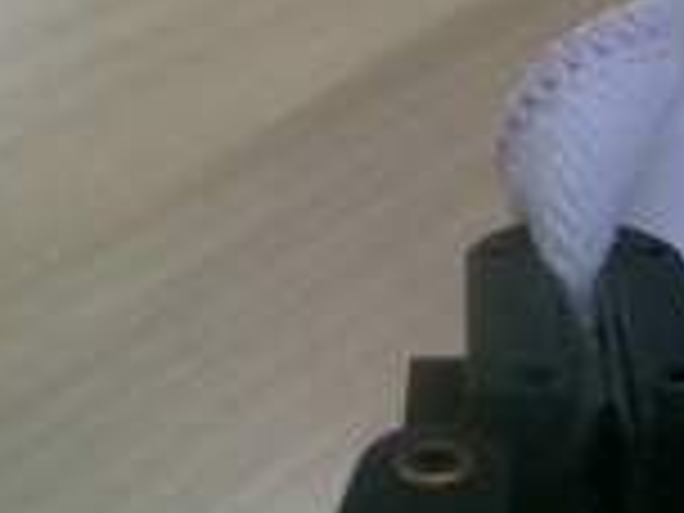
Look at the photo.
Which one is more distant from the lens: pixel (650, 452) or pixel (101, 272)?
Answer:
Farther: pixel (101, 272)
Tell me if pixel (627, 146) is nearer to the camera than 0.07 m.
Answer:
No.
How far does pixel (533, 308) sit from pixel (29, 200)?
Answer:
approx 0.118 m
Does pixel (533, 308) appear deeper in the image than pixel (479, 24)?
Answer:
No.
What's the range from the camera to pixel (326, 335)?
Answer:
Roughly 0.176 m from the viewpoint.
